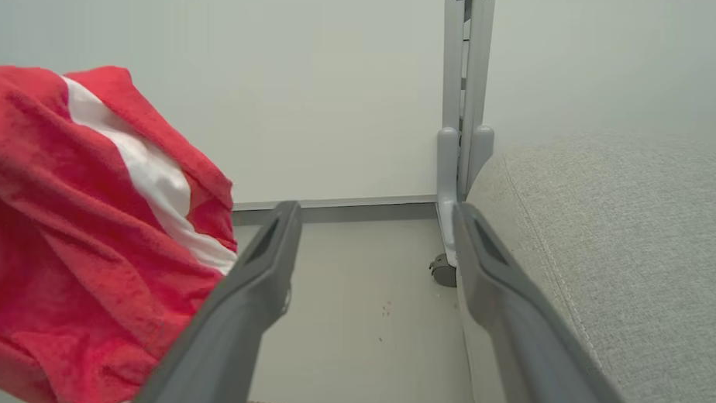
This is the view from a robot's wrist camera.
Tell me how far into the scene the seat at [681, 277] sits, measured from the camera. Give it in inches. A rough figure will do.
10

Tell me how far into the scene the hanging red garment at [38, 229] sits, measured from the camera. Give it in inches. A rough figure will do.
7

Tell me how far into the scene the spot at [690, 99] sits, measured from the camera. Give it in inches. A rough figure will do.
26

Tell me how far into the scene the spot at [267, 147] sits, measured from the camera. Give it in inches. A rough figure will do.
31

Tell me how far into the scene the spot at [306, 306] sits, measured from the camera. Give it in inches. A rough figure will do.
28

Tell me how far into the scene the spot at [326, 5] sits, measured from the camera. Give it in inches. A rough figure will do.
25

